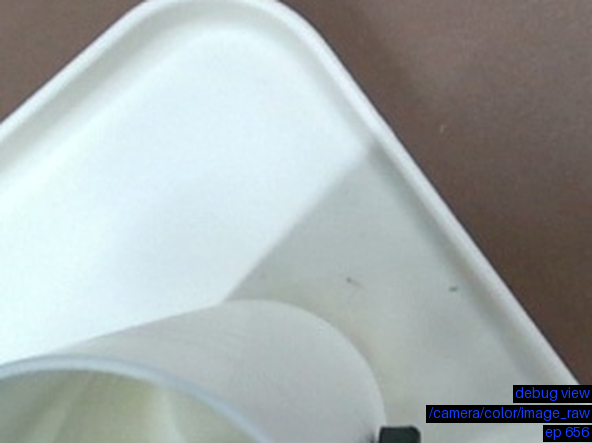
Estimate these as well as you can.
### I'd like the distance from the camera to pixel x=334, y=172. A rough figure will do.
19 centimetres or so.

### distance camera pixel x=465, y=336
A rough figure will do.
Pixel x=465, y=336 sits about 19 centimetres away.

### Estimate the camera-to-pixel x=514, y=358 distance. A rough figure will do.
Estimated at 19 centimetres.

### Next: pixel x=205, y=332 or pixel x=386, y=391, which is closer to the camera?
Pixel x=205, y=332, by the look of it.

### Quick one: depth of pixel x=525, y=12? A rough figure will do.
Its depth is about 18 centimetres.

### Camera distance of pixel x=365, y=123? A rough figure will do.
Its depth is about 19 centimetres.

